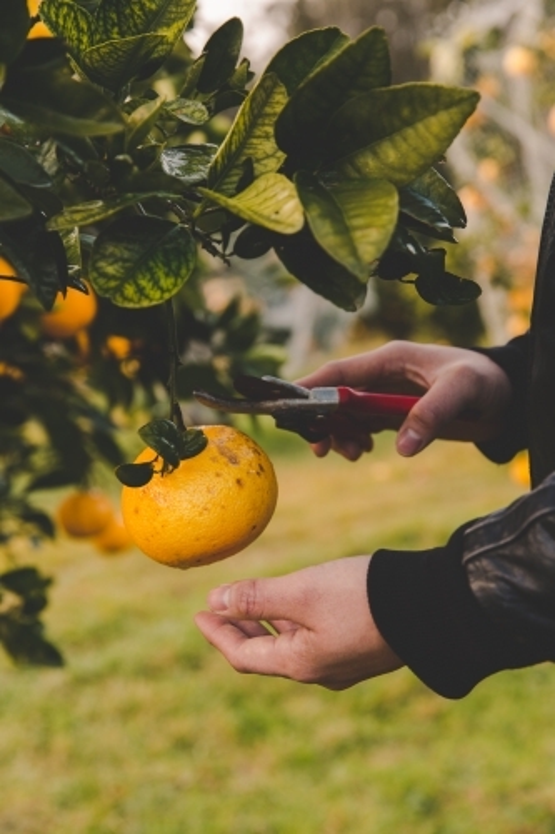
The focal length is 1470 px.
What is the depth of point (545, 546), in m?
0.790
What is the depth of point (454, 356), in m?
1.047
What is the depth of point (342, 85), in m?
0.661
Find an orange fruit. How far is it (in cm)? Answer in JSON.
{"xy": [204, 502], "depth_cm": 79.5}
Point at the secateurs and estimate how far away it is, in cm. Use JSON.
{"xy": [330, 409], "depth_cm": 96.3}
